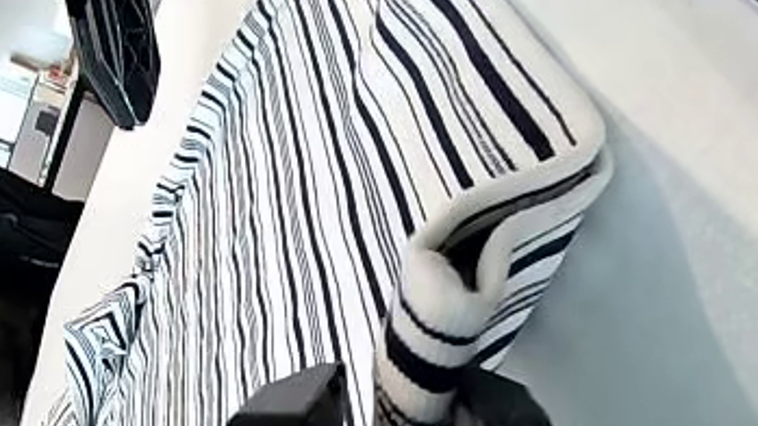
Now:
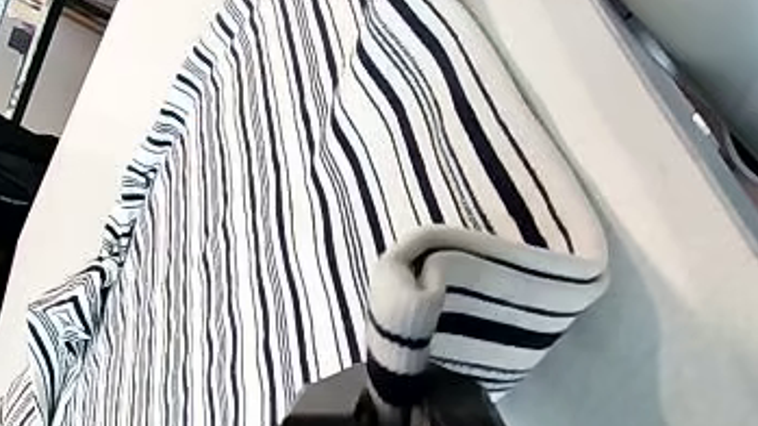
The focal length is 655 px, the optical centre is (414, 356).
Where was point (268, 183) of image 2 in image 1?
[292, 171]
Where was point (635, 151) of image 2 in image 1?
[659, 23]
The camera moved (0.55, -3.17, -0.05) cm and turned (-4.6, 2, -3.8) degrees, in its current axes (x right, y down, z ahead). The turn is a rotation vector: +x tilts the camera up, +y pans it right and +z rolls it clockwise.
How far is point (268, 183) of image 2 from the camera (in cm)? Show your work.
Match in image 1: (292, 171)
Lens distortion: small
Without the rotation = (292, 171) rotated by (4.6, -2, 3.8) degrees = (279, 102)
Disparity in y = 102 - 183 = -81 px
Pixels from centre = 102 - 356 = -254 px
Depth = (focal length * move down - pixels from centre * move ahead) / disparity = (655 * (-3.17) - (-254) * (-0.05)) / (-81) = (-2076.35 - 12.7) / (-81) = -2089.05 / (-81) = 25.8 cm
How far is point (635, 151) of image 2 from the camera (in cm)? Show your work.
Match in image 1: (659, 23)
Lens distortion: small
Without the rotation = (659, 23) rotated by (4.6, -2, 3.8) degrees = (667, -24)
Disparity in y = -24 - 151 = -175 px
Pixels from centre = -24 - 356 = -380 px
Depth = (focal length * move down - pixels from centre * move ahead) / disparity = (655 * (-3.17) - (-380) * (-0.05)) / (-175) = (-2076.35 - 19) / (-175) = -2095.35 / (-175) = 12.0 cm
